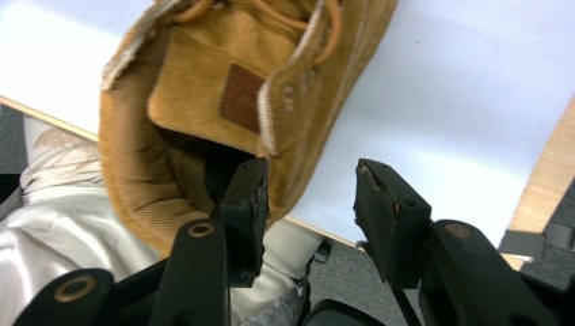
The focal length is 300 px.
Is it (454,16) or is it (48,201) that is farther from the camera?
(48,201)

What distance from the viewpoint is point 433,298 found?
0.070 meters

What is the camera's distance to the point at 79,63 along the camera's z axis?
11.07 inches

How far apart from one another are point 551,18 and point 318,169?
0.196 m

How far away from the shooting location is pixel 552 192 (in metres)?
0.222

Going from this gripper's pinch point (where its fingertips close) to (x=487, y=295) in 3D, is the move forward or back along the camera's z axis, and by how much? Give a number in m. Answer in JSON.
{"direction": "back", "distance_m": 0.061}

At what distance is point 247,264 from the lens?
78 mm

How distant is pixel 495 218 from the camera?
0.760 ft

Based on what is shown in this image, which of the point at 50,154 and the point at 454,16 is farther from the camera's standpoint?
the point at 50,154

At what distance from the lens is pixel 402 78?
23.0 cm

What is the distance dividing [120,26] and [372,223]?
28.9cm

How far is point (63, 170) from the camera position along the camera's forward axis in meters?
0.345

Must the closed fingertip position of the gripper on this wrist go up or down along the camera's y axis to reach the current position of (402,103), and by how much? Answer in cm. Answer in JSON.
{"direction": "up", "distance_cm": 5.3}

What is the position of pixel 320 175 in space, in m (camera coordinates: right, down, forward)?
(0.029, 0.011, 0.255)

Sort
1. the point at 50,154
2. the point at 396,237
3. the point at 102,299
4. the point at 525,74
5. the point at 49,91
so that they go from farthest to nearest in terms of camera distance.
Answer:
the point at 50,154
the point at 49,91
the point at 525,74
the point at 396,237
the point at 102,299

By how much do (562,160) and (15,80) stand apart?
49.3 centimetres

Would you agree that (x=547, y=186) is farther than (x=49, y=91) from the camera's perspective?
No

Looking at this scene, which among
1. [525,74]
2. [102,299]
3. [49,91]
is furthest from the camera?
[49,91]

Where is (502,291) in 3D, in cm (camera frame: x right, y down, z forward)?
(3.9, 2.3, 5.2)

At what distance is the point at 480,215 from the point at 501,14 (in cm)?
15.0

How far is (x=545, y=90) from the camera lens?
0.693 ft

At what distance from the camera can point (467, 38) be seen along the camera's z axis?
0.216m

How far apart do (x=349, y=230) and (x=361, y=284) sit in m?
0.733

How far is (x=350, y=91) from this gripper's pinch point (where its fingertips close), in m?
0.147

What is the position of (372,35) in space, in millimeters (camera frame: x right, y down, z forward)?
(60, -88, 205)

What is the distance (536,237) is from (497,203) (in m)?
0.041

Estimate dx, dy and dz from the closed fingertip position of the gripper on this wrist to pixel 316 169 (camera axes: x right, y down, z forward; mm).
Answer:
(17, -1, 142)
